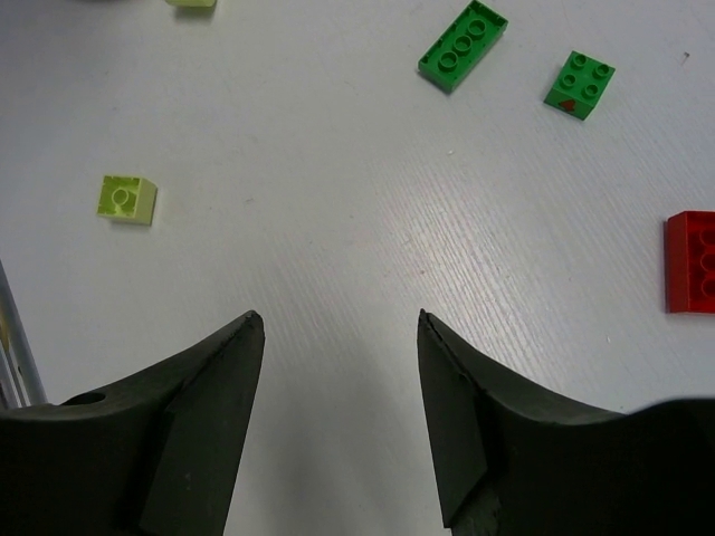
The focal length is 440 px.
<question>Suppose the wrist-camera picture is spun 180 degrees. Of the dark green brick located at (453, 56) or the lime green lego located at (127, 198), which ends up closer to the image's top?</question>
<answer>The lime green lego</answer>
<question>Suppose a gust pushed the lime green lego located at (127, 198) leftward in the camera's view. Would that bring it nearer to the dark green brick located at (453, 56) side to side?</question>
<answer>No</answer>
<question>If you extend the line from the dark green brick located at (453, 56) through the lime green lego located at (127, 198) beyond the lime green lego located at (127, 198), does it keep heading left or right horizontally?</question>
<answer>Left</answer>
